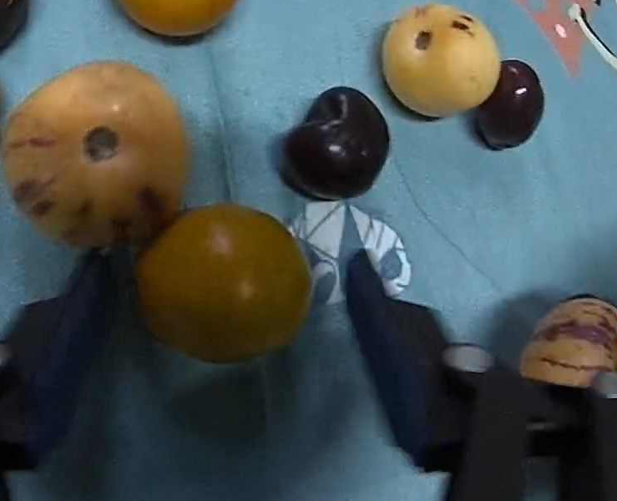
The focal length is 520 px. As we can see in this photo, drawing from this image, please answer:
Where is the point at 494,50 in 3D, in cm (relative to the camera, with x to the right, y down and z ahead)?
(6.1, -5.9, 14.6)

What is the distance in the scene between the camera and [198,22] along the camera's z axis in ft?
0.411

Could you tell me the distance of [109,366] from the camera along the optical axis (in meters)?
0.125

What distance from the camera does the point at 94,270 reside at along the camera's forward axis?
10.4 cm

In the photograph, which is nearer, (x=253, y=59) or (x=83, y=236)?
(x=83, y=236)

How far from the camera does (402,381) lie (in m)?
0.091

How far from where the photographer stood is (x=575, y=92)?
8.22 inches

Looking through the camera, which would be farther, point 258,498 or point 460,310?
point 460,310

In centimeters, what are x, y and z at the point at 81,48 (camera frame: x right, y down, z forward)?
(-6.4, -5.5, 12.6)

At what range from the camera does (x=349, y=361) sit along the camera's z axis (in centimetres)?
15.2

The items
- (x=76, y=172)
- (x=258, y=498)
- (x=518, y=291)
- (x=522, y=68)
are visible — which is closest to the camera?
(x=76, y=172)

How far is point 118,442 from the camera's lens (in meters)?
0.124

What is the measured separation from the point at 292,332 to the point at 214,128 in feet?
0.202

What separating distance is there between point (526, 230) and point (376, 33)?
0.307ft

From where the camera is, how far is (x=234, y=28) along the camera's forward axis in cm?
14.4

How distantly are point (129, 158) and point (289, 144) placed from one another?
0.047 metres

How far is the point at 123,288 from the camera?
0.421 feet

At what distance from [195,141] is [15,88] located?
0.054m

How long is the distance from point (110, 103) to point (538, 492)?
209 millimetres

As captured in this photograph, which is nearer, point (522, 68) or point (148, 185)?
point (148, 185)

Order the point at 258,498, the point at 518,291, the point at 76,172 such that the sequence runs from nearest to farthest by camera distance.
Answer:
the point at 76,172 → the point at 258,498 → the point at 518,291

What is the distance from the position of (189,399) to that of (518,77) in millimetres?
145

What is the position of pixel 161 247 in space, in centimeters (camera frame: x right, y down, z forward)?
(-3.2, 0.0, 11.1)
